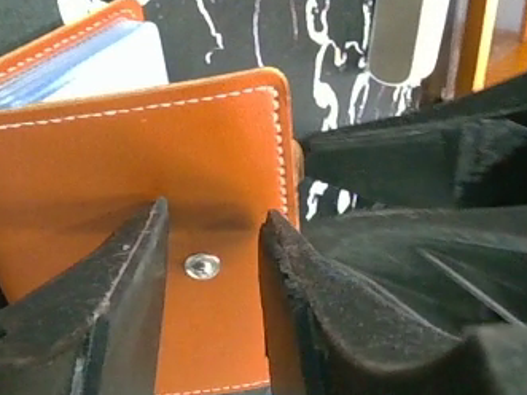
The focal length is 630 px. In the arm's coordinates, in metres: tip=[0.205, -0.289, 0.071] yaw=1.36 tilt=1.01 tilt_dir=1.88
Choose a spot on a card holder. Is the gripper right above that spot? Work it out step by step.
Card holder: pixel (54, 174)
Spot straight below the gripper: (210, 218)
Gap right in the picture ≈ -0.021 m
Gap up in the picture ≈ 0.012 m
Picture right, in the arm's axes = (cos(yaw), sin(yaw)) = (cos(1.36), sin(1.36)) = (0.209, 0.978)
Picture up, in the arm's axes = (-sin(yaw), cos(yaw)) = (-0.978, 0.209)
Move = gap right × picture right + gap up × picture up = -0.021 × (0.209, 0.978) + 0.012 × (-0.978, 0.209) = (-0.016, -0.018) m
Goal = tip + move = (0.205, -0.289) + (-0.016, -0.018) = (0.189, -0.307) m
Length of the move = √((-0.016)² + (-0.018)²) = 0.024 m
Lined up (within 0.02 m)? 0.024 ≥ 0.02, so no
